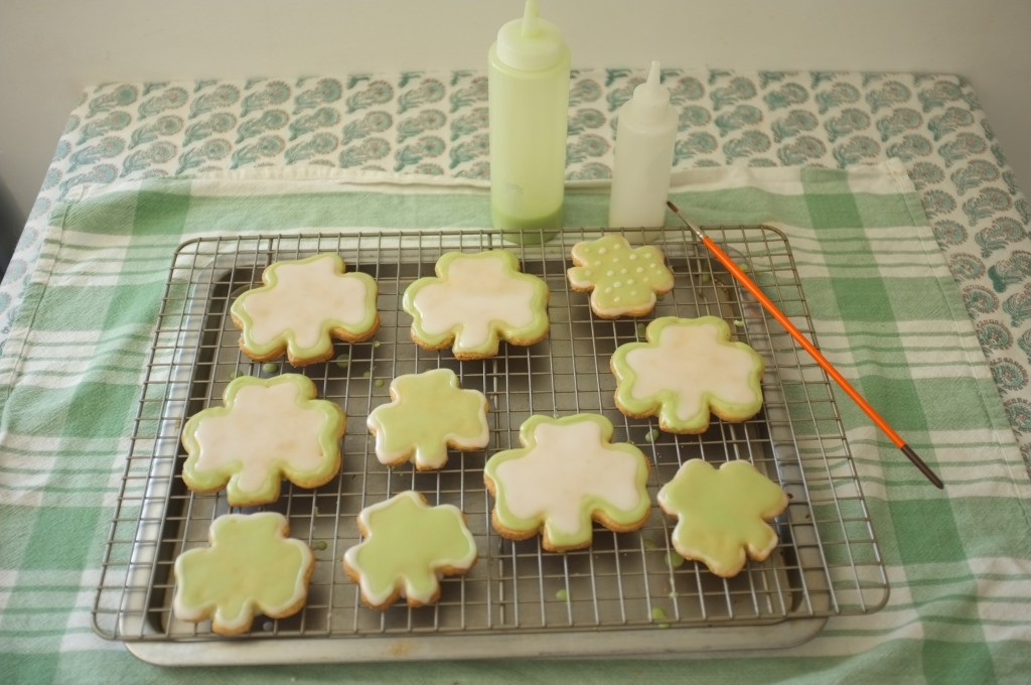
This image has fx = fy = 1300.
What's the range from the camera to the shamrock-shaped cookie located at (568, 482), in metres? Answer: About 0.683 metres.
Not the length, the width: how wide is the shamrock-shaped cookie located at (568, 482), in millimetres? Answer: About 83 millimetres.
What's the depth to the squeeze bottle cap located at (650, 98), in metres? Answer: About 0.750 metres.
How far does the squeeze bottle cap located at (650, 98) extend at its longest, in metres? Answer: About 0.036 metres.
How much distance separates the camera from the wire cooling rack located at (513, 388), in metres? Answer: About 0.743 metres.
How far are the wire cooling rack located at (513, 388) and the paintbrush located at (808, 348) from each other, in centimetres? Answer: About 16.7 centimetres.
